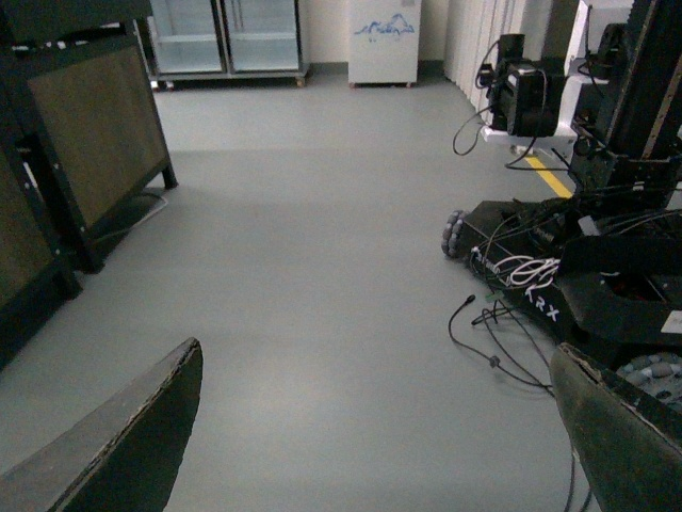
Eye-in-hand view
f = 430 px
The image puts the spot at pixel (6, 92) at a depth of 39.9 inches.
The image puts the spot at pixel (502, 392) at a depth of 33.9 inches.
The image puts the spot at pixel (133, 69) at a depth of 62.1 inches.
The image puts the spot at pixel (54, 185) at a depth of 45.7 inches.
